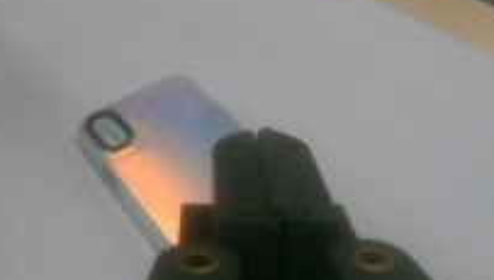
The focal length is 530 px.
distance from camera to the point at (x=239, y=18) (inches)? Looks like 14.9 in.
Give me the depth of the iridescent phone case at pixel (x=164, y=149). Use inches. I'd estimate 11.2 in.
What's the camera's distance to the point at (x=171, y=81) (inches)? Roughly 12.8 in from the viewpoint.
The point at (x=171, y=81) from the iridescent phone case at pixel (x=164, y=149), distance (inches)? Around 2.3 in.
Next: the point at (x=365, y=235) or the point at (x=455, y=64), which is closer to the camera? That's the point at (x=365, y=235).
